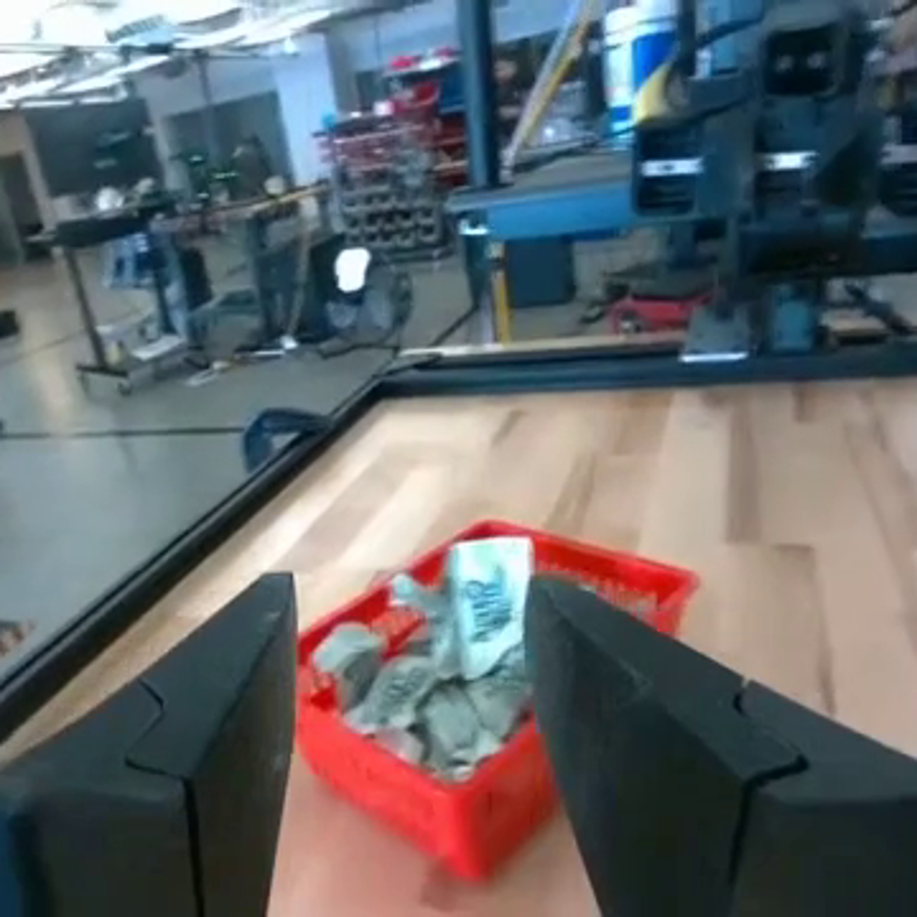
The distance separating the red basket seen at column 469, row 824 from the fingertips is 15.1 centimetres.
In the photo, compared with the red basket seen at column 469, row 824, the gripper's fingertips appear higher.
